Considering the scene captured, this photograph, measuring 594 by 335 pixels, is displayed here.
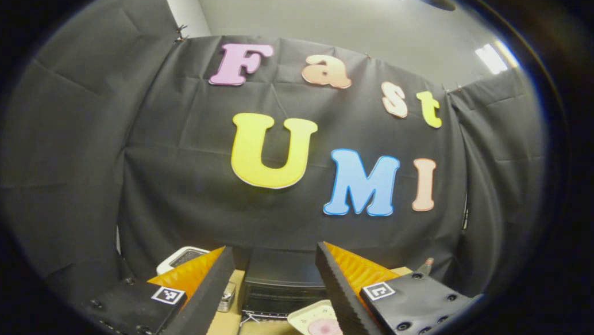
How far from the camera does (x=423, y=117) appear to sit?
2.822 ft

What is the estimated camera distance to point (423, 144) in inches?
33.07

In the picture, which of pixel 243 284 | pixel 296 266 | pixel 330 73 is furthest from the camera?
pixel 330 73

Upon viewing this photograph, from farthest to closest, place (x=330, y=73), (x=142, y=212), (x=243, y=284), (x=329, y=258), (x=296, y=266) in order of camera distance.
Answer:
(x=330, y=73), (x=142, y=212), (x=296, y=266), (x=243, y=284), (x=329, y=258)

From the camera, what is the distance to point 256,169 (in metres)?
0.689

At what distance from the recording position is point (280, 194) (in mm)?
699

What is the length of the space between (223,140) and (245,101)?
22.4cm

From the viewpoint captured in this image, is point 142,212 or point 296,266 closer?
point 296,266

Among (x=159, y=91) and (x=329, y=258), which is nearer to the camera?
(x=329, y=258)

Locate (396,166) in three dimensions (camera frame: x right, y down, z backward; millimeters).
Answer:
(481, -3, -791)

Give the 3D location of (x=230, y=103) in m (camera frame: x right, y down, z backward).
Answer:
(-0.281, -0.316, -0.718)

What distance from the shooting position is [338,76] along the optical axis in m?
0.802

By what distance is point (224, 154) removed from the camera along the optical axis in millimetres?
679

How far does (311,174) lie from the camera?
729mm

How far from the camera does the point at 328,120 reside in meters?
0.774

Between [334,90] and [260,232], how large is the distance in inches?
30.73

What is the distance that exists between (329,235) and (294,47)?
1.077 meters

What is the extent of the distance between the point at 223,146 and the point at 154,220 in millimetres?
501

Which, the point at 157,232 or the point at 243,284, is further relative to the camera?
the point at 157,232

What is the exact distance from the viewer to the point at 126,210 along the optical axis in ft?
1.742

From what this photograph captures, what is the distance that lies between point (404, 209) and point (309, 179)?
523 millimetres

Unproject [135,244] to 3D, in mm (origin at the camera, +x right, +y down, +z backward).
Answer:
(-752, 433, -546)

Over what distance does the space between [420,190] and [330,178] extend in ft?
1.706
